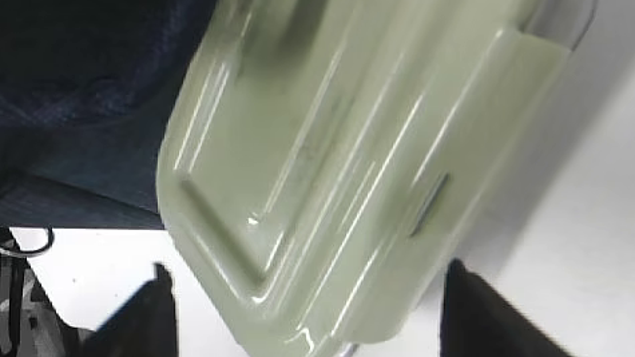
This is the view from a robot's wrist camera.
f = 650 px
### To get the tool pointing straight at the lunch box located at (365, 122), which way do I go and by how much in centimetres?
1.4 to the right and 2.3 up

### How far must the jaws travel forward to reach the level of the lunch box located at (365, 122) in centimetres?
4.2

